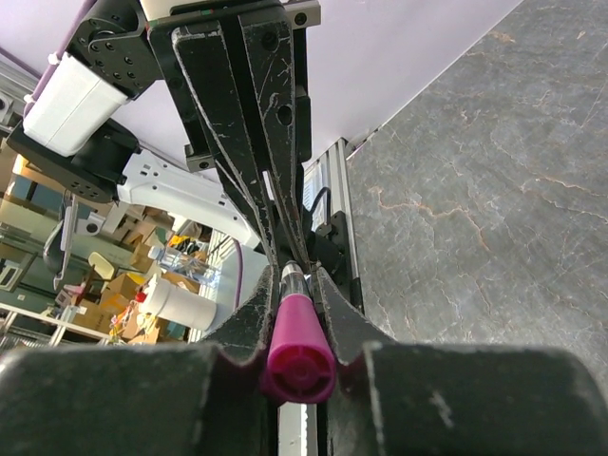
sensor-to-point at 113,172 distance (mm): 450
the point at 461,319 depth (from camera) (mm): 387
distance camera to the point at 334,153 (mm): 787
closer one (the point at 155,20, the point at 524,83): point at 155,20
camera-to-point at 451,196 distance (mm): 475
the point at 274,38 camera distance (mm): 162
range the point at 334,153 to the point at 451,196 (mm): 355
